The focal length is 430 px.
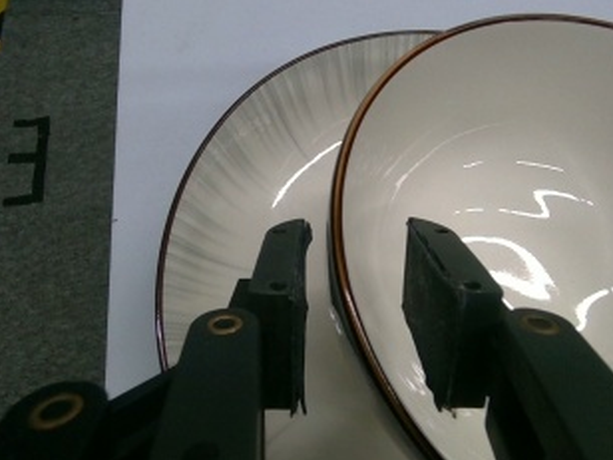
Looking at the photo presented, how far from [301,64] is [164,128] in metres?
0.061

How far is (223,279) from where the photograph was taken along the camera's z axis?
135mm

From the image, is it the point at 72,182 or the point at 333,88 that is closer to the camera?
the point at 333,88

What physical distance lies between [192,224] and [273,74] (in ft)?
0.186

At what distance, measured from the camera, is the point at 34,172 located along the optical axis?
0.908 m

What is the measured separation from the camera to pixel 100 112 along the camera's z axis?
97.4 centimetres

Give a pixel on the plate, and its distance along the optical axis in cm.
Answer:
(239, 202), 14.2 cm

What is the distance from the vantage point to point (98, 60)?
1032mm

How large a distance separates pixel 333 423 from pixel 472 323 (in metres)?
0.075

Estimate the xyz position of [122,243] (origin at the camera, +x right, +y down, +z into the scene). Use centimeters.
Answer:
(-6.4, 0.5, 15.0)

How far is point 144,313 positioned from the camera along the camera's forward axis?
0.464 ft

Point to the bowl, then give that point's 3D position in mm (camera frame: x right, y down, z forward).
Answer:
[550,192], at (72, -11, 127)

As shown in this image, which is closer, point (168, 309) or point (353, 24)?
point (168, 309)

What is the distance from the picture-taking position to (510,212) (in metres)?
0.135

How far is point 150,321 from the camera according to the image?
0.462ft

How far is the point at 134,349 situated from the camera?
137 mm

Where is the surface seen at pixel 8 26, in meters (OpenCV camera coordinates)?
(-0.724, -0.494, 1.054)

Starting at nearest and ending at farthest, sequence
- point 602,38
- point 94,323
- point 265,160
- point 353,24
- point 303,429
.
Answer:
point 602,38 → point 303,429 → point 265,160 → point 353,24 → point 94,323

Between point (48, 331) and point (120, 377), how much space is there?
0.790m
